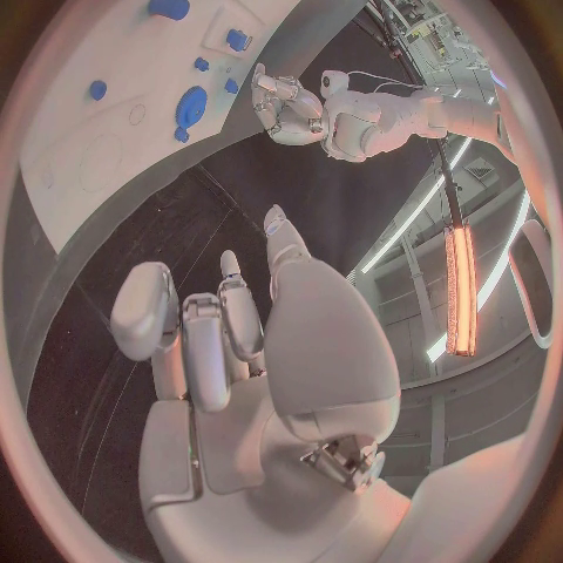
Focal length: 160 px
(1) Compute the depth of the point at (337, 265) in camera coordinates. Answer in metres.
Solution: 1.272 metres
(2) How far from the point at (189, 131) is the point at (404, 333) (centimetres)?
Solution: 315.9 centimetres
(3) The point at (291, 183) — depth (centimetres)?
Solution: 90.9 centimetres
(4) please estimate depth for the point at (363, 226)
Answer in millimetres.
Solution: 1098 millimetres
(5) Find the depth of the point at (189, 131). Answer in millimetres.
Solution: 223 millimetres
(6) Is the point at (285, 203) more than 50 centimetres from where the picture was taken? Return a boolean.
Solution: true
